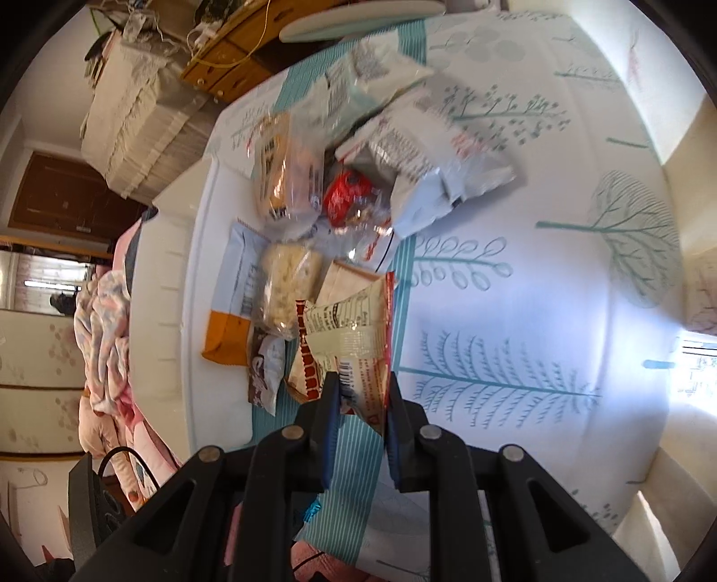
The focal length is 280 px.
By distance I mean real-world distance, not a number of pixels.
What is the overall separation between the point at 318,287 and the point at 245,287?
71 millimetres

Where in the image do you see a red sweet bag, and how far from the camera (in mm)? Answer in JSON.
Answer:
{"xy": [347, 193], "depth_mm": 189}

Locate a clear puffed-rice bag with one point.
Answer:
(289, 278)

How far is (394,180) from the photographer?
6.85 inches

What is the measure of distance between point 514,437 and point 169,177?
2.122 m

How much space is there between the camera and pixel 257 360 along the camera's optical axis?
242 millimetres

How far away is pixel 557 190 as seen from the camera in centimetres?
14.2

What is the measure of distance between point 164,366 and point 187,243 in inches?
8.25

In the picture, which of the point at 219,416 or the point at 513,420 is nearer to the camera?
the point at 513,420

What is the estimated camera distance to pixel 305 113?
0.560 ft

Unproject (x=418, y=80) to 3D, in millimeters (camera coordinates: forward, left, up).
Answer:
(153, -45, 176)

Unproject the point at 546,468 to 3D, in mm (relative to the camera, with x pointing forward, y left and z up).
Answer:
(133, -129, -111)

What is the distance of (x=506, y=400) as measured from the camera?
0.155 m

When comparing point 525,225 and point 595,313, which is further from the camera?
point 525,225

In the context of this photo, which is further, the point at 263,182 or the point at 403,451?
the point at 263,182

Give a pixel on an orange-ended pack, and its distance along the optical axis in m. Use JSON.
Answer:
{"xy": [229, 309], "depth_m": 0.220}

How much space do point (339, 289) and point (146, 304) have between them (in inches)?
13.68

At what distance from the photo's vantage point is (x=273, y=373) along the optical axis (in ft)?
0.776

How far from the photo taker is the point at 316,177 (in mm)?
197

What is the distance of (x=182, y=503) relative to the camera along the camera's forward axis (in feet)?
0.157
